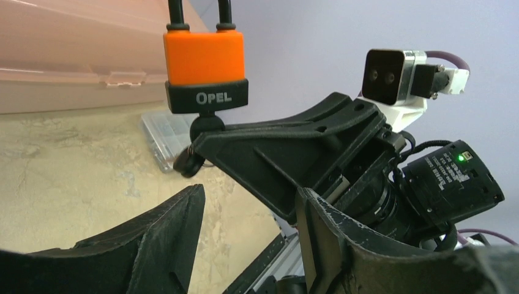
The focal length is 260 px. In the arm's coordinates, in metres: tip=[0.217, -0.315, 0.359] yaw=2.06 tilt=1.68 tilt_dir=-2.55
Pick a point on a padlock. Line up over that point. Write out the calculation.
Padlock: pixel (208, 82)
Going straight down, the gripper lands: below the picture
Gap right in the picture ≈ -0.051 m
Gap up in the picture ≈ 0.033 m
Picture right, in the arm's axes = (cos(yaw), sin(yaw)) = (cos(2.06), sin(2.06)) = (-0.470, 0.883)
Picture up, in the arm's axes = (-sin(yaw), cos(yaw)) = (-0.883, -0.470)
Move = gap right × picture right + gap up × picture up = -0.051 × (-0.470, 0.883) + 0.033 × (-0.883, -0.470) = (-0.005, -0.061) m
Goal = tip + move = (0.217, -0.315) + (-0.005, -0.061) = (0.212, -0.376) m
Length of the move = √((-0.005)² + (-0.061)²) = 0.061 m
Already lined up (within 0.02 m)? 0.061 ≥ 0.02, so no
